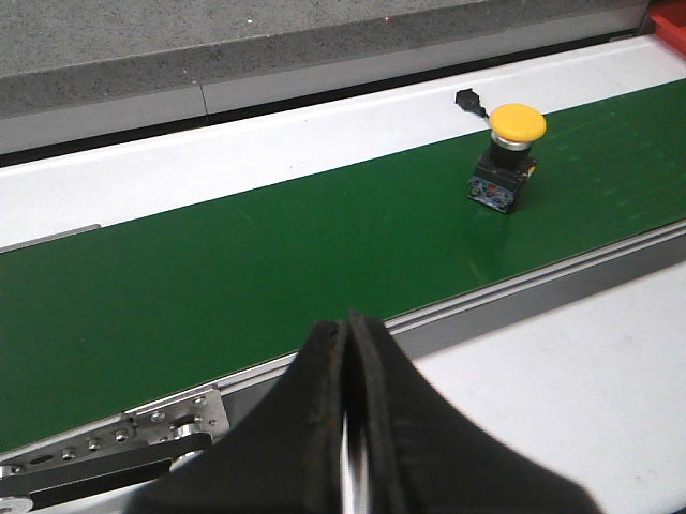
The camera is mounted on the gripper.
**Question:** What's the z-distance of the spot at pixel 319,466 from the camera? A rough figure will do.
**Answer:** I'd say 0.06 m.

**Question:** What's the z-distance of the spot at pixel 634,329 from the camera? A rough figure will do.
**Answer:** I'd say 0.42 m.

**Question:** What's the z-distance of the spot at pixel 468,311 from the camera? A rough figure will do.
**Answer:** I'd say 0.38 m.

